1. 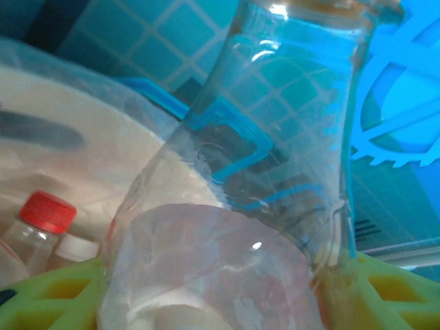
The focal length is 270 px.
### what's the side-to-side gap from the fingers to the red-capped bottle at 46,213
left by 4.3 inches

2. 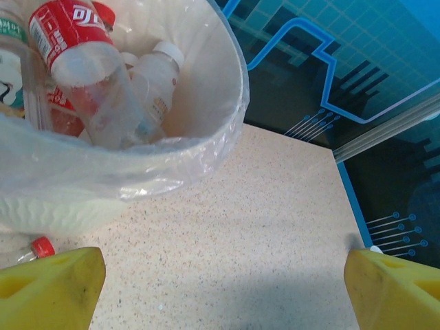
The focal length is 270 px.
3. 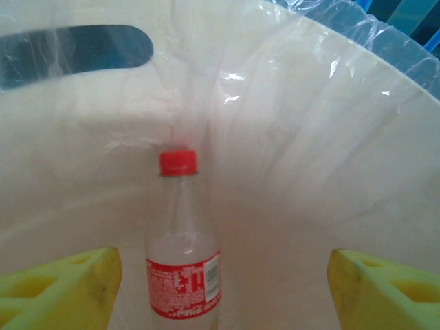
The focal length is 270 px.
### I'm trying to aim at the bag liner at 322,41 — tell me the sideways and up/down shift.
right by 1.9 inches and up by 2.6 inches

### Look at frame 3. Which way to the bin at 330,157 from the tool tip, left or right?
right

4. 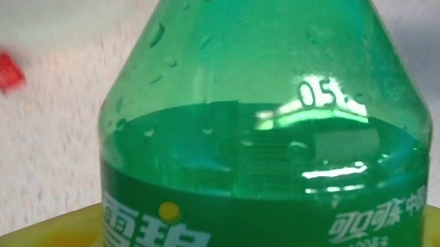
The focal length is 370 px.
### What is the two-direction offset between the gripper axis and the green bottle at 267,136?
right by 0.0 inches and up by 1.7 inches

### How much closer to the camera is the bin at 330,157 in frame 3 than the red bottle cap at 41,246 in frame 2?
6.8 inches

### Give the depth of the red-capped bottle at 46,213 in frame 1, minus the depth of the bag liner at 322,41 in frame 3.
1.1 inches

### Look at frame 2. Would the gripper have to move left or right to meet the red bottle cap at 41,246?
left

